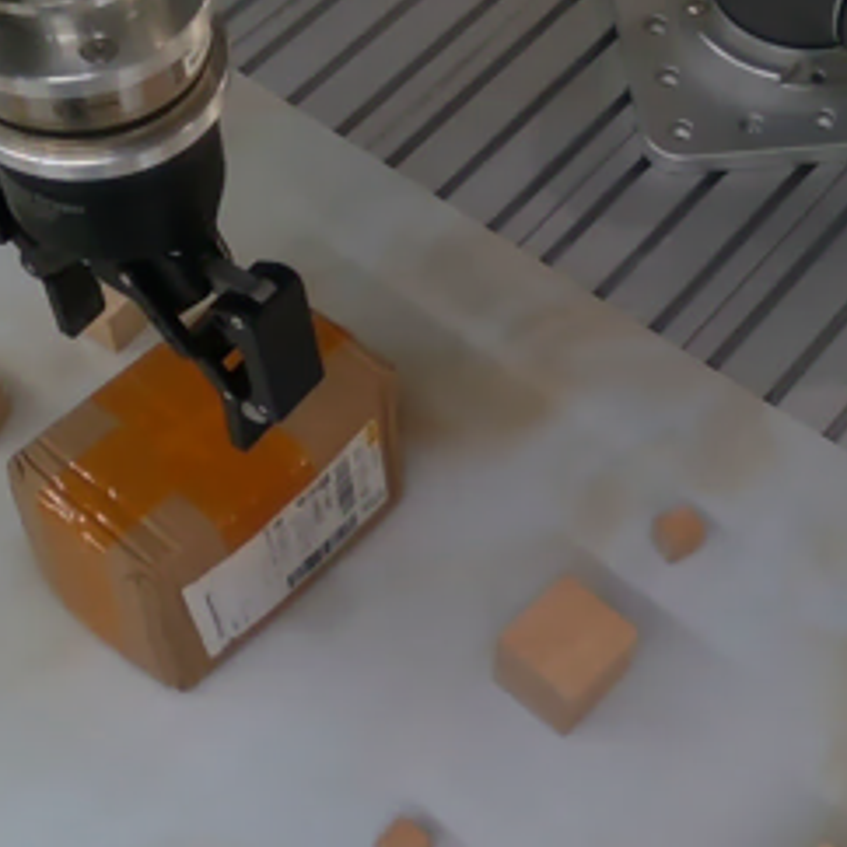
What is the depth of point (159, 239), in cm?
53.1
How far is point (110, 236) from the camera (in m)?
0.522
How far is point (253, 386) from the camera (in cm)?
57.3
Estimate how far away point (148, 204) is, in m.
0.516
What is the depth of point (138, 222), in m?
0.520
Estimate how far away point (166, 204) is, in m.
0.520
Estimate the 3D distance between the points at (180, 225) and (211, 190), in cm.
1.7
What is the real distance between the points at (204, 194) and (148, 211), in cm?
2.4
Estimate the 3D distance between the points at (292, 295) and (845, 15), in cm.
50.8
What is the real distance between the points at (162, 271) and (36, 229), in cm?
4.6
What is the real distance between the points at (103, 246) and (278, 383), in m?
0.079
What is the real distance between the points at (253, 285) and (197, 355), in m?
0.046
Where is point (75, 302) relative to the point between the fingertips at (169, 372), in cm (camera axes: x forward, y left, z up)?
-0.2, 3.7, 2.8
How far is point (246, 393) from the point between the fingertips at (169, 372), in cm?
7.1
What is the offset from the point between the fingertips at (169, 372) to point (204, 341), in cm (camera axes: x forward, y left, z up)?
-7.2, -2.6, 0.5
